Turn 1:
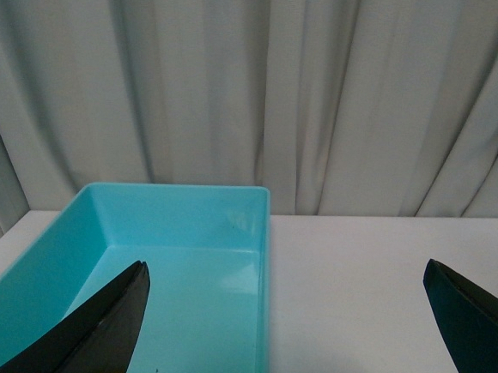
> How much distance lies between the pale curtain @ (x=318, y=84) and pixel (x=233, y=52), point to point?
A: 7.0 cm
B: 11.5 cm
B
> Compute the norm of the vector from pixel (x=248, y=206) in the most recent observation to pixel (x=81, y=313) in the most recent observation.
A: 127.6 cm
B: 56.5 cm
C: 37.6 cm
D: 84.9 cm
C
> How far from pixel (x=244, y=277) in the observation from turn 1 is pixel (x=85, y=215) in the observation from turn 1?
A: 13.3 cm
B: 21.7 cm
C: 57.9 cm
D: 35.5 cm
B
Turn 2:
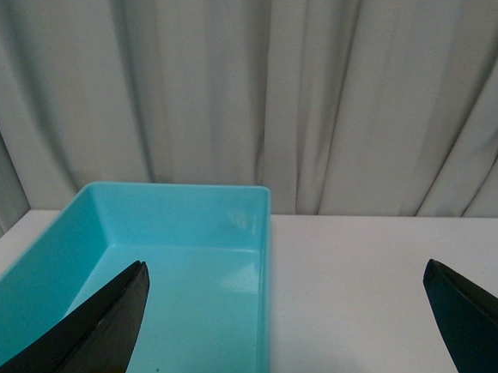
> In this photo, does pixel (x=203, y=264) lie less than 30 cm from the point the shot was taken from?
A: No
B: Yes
A
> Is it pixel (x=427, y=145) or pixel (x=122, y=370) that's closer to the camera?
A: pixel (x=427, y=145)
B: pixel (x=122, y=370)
B
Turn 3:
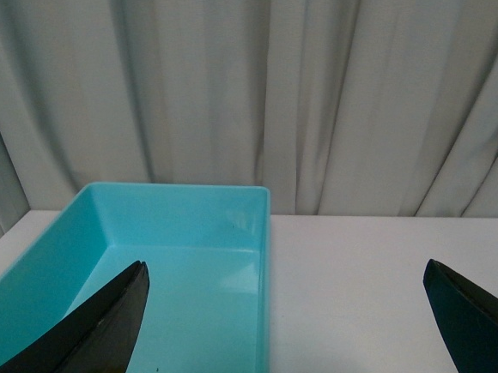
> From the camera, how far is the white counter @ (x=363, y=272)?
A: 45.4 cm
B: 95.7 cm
A
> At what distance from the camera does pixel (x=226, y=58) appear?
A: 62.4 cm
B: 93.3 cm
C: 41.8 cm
C
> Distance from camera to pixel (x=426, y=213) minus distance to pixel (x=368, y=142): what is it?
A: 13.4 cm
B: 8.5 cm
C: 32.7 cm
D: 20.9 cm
B
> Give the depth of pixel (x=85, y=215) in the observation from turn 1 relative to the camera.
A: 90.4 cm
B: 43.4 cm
B
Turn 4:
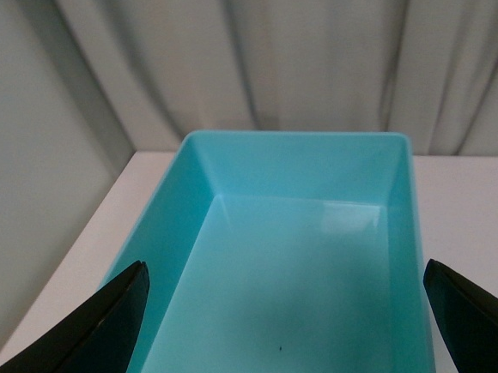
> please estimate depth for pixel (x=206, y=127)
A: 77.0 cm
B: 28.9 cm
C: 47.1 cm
C
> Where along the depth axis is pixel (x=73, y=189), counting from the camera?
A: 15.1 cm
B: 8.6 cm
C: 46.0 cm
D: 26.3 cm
C
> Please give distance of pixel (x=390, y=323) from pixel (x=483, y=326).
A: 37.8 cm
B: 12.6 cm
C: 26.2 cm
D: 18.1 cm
C
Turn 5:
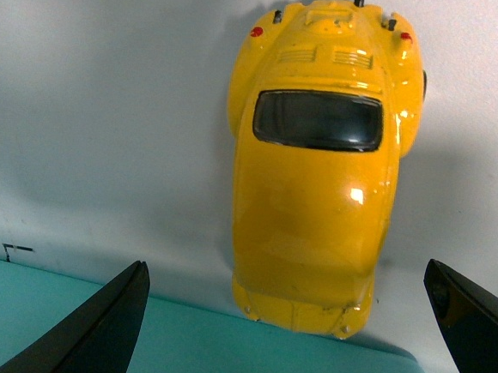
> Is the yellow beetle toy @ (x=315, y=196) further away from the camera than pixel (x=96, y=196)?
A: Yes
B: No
B
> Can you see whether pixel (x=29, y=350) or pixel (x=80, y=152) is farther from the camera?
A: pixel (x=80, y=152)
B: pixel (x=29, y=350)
A
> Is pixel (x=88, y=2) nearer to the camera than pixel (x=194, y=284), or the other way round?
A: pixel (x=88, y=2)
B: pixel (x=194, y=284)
A
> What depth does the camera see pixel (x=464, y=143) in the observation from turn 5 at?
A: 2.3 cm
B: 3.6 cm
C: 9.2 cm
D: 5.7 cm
C
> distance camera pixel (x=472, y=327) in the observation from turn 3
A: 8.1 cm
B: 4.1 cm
A
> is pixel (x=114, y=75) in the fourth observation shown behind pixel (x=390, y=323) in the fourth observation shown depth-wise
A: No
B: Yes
B
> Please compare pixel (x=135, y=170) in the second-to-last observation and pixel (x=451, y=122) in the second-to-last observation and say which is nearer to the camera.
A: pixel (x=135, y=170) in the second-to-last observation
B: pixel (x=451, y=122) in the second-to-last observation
B
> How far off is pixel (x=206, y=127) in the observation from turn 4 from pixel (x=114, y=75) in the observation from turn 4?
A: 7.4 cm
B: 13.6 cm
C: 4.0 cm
B
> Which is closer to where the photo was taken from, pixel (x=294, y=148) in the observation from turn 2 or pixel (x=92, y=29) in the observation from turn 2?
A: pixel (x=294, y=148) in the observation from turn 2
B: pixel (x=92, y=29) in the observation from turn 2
B
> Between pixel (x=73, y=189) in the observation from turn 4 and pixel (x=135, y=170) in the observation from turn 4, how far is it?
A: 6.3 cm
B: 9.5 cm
B
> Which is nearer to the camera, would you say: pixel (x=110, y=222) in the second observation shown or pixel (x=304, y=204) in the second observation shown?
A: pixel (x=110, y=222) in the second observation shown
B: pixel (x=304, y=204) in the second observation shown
A
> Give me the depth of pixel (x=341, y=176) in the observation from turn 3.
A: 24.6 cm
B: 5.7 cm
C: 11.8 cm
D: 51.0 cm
D
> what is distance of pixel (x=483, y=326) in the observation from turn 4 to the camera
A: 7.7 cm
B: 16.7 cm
A
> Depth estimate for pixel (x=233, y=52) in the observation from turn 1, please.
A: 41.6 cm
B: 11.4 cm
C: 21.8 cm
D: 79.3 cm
A
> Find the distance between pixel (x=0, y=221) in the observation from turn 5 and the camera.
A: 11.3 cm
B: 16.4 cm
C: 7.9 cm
B
